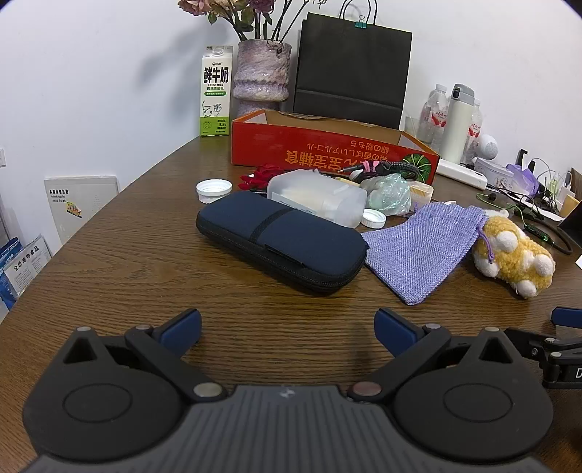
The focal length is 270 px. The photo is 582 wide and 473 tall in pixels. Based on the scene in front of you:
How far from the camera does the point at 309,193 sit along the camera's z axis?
0.25m

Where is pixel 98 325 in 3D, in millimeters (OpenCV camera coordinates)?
(-126, 54, 141)

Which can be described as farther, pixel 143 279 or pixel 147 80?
pixel 147 80

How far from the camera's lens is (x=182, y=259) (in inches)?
8.30

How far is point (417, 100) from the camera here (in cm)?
63.4

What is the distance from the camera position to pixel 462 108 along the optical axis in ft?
1.64

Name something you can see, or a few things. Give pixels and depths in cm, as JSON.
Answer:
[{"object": "open red cardboard box", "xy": [327, 153], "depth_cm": 38.8}, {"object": "wooden table", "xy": [120, 262], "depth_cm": 19.8}, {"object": "milk carton", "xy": [215, 91], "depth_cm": 55.4}, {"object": "purple woven drawstring pouch", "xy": [422, 247], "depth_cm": 23.1}, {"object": "dark blue zip case", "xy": [287, 244], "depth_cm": 19.3}, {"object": "translucent plastic jar", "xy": [320, 197], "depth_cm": 24.2}]

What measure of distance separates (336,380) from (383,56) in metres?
0.65

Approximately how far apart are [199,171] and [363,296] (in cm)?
31.3

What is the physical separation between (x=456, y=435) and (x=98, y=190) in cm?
107.0

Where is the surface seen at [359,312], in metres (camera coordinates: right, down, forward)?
(0.049, 0.048, 0.180)

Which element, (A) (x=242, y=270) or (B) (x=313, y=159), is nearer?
(A) (x=242, y=270)

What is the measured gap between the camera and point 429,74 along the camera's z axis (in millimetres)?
586

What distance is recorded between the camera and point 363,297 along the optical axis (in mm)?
193

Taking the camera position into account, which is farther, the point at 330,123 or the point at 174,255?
the point at 330,123

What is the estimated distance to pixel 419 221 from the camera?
0.27 metres

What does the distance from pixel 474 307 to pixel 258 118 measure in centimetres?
49.9

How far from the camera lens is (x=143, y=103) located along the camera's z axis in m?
0.65
